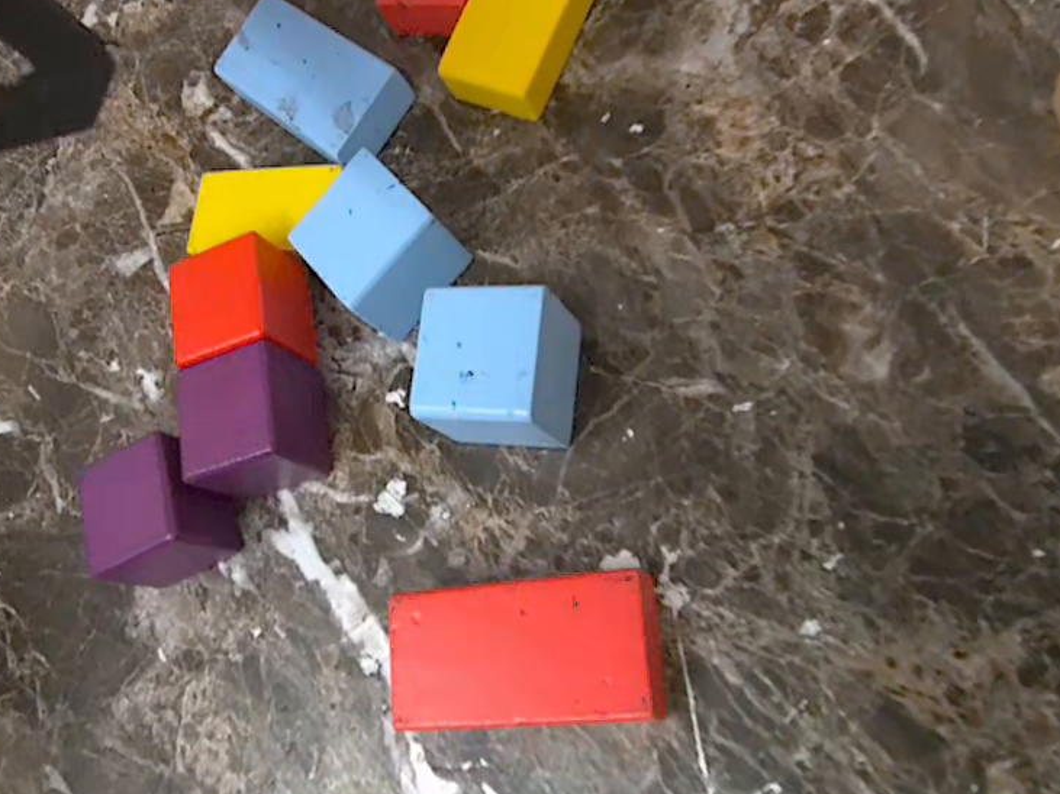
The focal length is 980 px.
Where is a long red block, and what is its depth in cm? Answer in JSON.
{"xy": [524, 648], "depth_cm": 21.5}
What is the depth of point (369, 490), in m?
0.258
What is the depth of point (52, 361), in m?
0.321
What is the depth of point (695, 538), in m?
0.220
